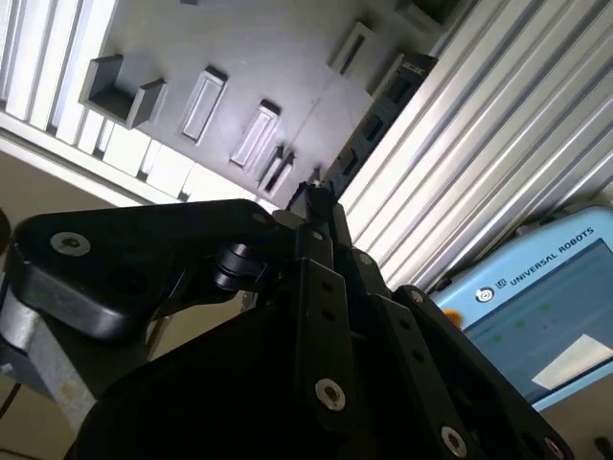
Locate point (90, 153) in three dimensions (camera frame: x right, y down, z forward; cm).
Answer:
(-18.5, -6.5, 32.4)

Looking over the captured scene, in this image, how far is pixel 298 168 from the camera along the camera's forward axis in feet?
1.056

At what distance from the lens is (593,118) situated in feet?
1.009

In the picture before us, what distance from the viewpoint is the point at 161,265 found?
0.254 ft

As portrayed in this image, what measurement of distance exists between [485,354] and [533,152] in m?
0.210

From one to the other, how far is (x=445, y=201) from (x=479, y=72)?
4.37 inches

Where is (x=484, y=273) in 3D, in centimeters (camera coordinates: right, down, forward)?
(16.1, 4.0, 33.9)

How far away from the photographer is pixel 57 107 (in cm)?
30.6

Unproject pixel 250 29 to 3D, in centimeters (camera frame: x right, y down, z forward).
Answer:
(-4.0, -14.4, 27.1)

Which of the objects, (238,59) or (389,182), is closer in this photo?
(238,59)

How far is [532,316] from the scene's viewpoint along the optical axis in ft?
1.214

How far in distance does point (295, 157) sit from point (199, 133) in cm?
7.9

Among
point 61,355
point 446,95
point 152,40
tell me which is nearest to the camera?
point 61,355

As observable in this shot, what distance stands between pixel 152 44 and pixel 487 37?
9.75 inches

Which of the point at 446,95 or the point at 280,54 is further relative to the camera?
the point at 446,95

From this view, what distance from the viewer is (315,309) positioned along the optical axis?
8.2 cm

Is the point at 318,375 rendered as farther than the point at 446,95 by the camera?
No

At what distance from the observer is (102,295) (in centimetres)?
6.5

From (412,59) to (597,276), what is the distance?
0.328 meters

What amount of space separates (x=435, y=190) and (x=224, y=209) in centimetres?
27.4

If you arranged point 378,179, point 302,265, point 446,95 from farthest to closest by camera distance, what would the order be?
1. point 378,179
2. point 446,95
3. point 302,265

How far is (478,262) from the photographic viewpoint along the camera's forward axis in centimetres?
37.7

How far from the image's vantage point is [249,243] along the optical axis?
4.09 inches
